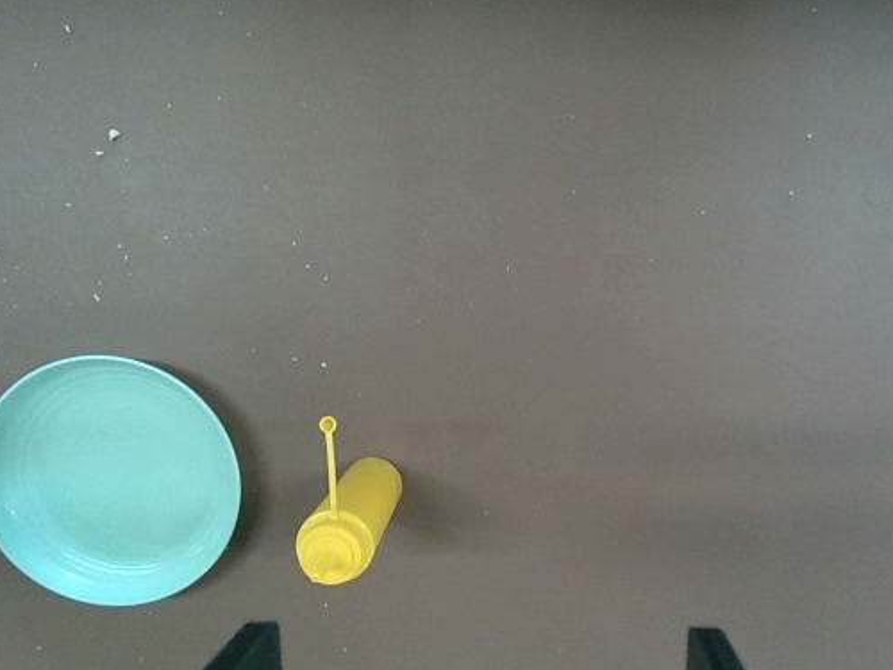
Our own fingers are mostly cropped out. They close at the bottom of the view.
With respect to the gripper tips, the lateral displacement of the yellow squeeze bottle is 10.4 cm left.
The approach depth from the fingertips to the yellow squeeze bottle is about 24.5 cm.
